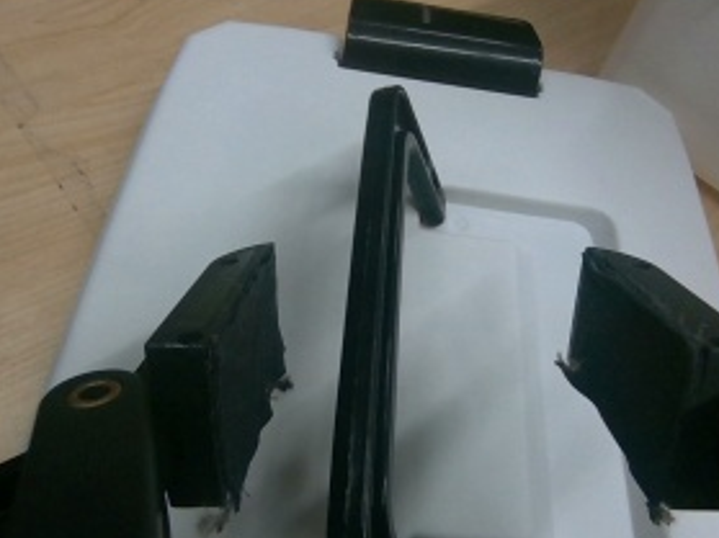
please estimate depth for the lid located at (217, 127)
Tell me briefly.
Depth: 0.177 meters.
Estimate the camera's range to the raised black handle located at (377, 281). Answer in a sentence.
Its depth is about 0.100 meters.
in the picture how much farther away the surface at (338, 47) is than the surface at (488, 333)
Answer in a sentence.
The surface at (338, 47) is 0.049 meters farther back.
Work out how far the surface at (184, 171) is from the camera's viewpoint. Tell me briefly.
0.168 meters from the camera.
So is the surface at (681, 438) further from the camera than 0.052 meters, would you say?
yes
